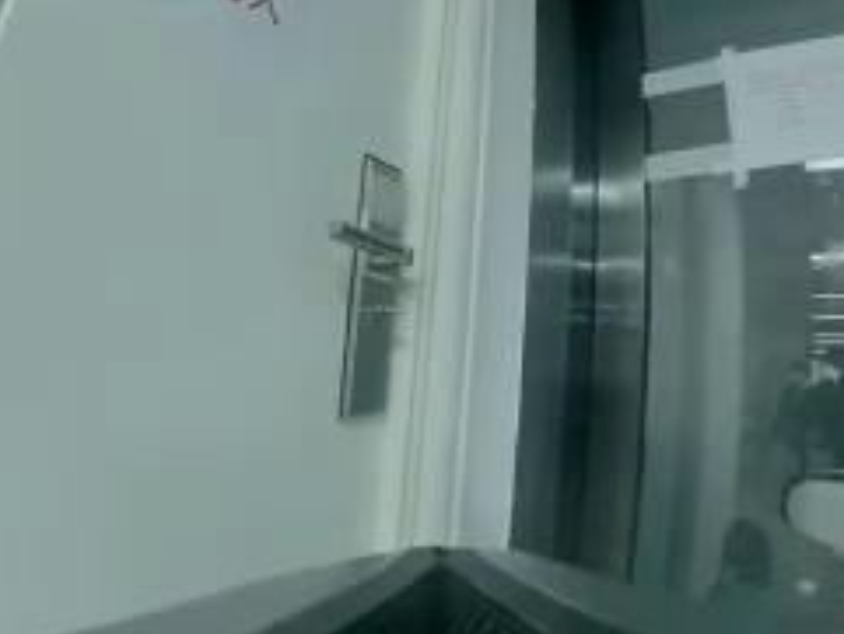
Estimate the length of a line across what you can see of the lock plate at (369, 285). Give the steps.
Physical size ≈ 33.2 cm
Opposite edges: (365, 152), (380, 411)
Size in the image = sqrt((380 - 365)^2 + (411 - 152)^2) = 259 px
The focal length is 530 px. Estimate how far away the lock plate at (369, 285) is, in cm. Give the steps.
Distance = focal length * physical size / size in the image = 530 * 33.2 / 259 = 67.9 cm
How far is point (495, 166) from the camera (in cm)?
84.9
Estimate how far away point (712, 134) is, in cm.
91.6
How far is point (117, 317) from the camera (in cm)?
41.2
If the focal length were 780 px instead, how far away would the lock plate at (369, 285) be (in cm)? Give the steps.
Distance = focal length * physical size / size in the image = 780 * 33.2 / 259 = 100.0 cm
